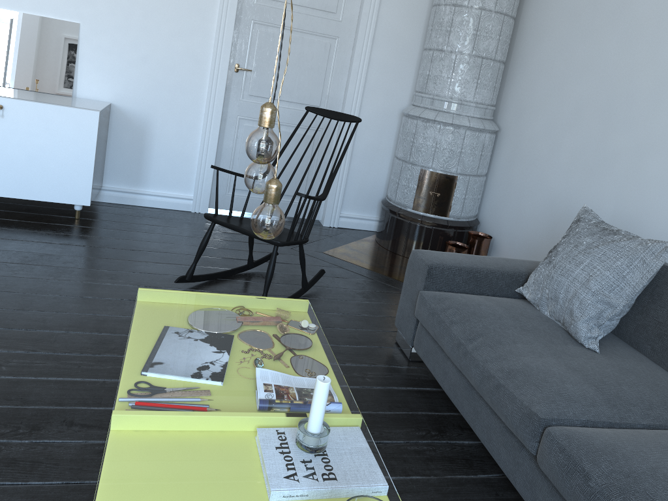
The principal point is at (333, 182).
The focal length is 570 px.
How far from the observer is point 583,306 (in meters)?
2.22

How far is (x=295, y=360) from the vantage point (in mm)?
10655

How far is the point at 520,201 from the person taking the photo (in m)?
3.92

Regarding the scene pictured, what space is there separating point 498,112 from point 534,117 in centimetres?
48

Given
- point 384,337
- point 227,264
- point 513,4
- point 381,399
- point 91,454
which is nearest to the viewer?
point 91,454

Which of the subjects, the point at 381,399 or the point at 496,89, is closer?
the point at 381,399

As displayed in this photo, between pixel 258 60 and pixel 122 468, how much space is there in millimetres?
7456

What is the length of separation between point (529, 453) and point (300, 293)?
1.61m

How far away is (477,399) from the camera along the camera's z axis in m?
2.03

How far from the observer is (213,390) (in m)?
9.84

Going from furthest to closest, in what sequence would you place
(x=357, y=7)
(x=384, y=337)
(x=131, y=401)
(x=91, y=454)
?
(x=131, y=401)
(x=357, y=7)
(x=384, y=337)
(x=91, y=454)

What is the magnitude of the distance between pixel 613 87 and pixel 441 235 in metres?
1.53

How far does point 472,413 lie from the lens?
6.74 ft

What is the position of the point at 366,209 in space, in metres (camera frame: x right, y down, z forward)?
(0.27, 0.22, 4.75)

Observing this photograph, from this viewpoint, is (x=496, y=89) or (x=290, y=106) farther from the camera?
(x=290, y=106)

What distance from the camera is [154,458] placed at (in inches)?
359

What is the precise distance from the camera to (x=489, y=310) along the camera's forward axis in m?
2.37

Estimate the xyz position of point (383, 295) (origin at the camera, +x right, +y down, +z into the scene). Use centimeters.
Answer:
(30, 67, 340)

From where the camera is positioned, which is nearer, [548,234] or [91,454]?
[91,454]

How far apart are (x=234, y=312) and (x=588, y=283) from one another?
856 centimetres

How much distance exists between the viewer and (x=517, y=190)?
3.97 m

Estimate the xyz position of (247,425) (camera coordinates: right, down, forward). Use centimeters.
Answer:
(-151, 424, 1003)

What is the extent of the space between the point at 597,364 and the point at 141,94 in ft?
11.1
